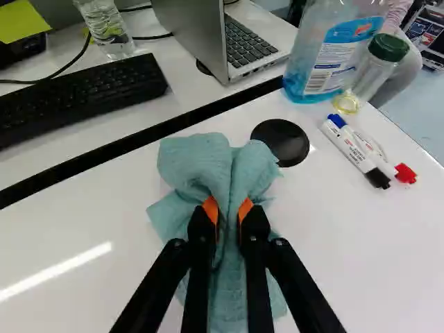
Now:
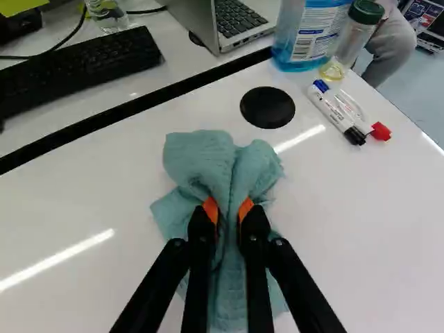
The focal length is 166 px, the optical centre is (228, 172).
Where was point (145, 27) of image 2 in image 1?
[151, 54]
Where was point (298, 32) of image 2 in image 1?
[314, 66]
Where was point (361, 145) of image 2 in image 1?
[385, 189]
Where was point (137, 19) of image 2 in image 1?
[144, 44]
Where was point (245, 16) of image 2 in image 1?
[255, 45]
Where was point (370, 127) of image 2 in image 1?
[393, 169]
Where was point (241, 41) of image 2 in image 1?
[251, 72]
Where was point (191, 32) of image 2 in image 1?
[198, 60]
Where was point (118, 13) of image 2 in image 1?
[123, 39]
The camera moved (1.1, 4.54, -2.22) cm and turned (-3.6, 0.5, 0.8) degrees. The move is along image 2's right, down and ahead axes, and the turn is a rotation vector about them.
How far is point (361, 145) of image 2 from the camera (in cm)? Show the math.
In image 1: (385, 189)
Lens distortion: small
With the camera's turn undone = (385, 189) rotated by (3.6, -0.5, -0.8) degrees = (382, 176)
Shift in y = 176 − 145 = 31 px
Pixels from centre = 176 − 172 = 4 px
Depth = (focal length × move down − pixels from centre × move ahead) / shift = (166 × 4.54 − 4 × (-2.22)) / 31 = (753.64 − (-8.88)) / 31 = 762.52 / 31 = 24.6 cm
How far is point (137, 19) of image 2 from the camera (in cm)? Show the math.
In image 1: (144, 44)
Lens distortion: too large to triangulate
Depth ≈ 36.7 cm
